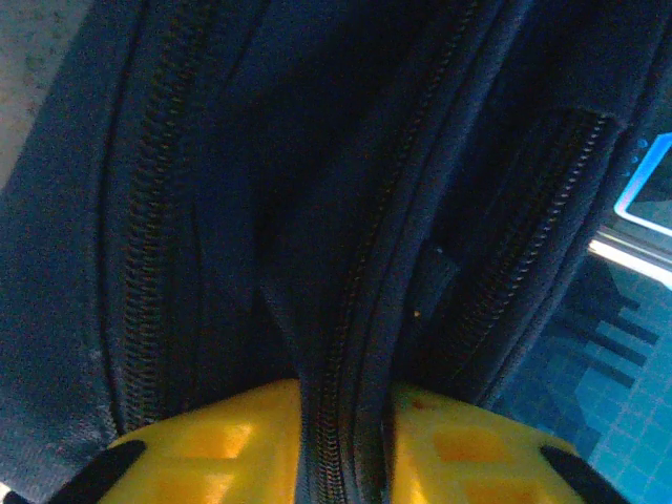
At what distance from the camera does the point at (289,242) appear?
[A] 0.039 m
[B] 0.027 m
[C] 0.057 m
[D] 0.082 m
D
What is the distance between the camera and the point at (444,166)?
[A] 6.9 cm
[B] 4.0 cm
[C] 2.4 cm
A
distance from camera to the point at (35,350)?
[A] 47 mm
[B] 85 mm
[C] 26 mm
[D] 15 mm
B
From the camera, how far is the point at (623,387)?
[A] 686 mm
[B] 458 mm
A
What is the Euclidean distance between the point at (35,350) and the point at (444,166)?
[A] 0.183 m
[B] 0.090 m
B
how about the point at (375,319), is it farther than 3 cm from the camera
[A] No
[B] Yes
B
